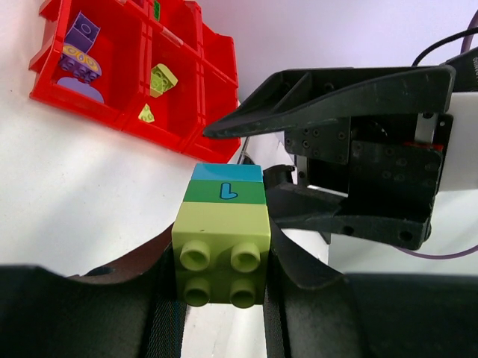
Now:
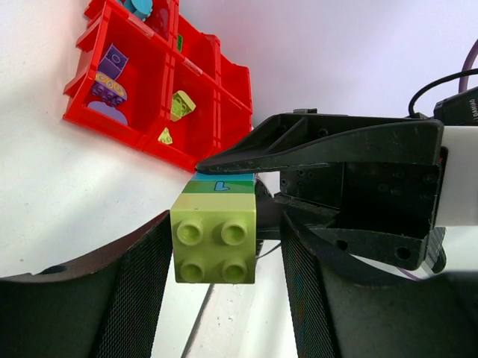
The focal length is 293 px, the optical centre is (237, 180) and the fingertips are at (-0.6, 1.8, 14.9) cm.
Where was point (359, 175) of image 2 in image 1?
[363, 162]
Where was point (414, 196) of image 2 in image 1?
[416, 183]
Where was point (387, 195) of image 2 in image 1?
[390, 182]
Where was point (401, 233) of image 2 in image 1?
[404, 217]
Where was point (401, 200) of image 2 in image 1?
[403, 186]
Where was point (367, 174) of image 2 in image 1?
[370, 162]
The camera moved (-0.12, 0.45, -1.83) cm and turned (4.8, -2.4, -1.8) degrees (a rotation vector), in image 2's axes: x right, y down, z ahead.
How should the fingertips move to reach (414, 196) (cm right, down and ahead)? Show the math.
In image 1: (416, 183)
Lens distortion: small
Without the rotation = (416, 183) rotated by (-4.8, 2.4, 1.8) degrees = (434, 214)
Shift in x = 434 - 414 = 20 px
Pixels from centre = 434 - 237 = 197 px
Depth = (focal length × move right - pixels from centre × move ahead) / shift = (293 × (-0.12) - 197 × (-1.83)) / 20 = (-35.16 - (-360.51)) / 20 = 325.35 / 20 = 16.3 cm
Right of the camera ≈ 10.0 cm
Down from the camera ≈ 0.9 cm
From the fingertips = (right, down, depth) - fingertips = (10.0, 0.9, 16.3) - (-0.6, 1.8, 14.9) = (10.6, -0.9, 1.4) cm
Between the fingers? no
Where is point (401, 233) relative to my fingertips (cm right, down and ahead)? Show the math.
In image 1: (404, 217)
Lens distortion: small
Without the rotation = (404, 217) rotated by (-4.8, 2.4, 1.8) degrees = (422, 249)
Shift in x = 422 - 401 = 21 px
Pixels from centre = 422 - 237 = 185 px
Depth = (focal length × move right - pixels from centre × move ahead) / shift = (293 × (-0.12) - 185 × (-1.83)) / 21 = (-35.16 - (-338.55)) / 21 = 303.39 / 21 = 14.4 cm
Right of the camera = (x - centre x) × depth / focal length = (401 - 237) × 14.4 / 293 = 8.1 cm
Down from the camera = (y - centre y) × depth / focal length = (233 - 180) × 14.4 / 293 = 2.6 cm
From the fingertips = (right, down, depth) - fingertips = (8.1, 2.6, 14.4) - (-0.6, 1.8, 14.9) = (8.7, 0.8, -0.5) cm
Between the fingers? no
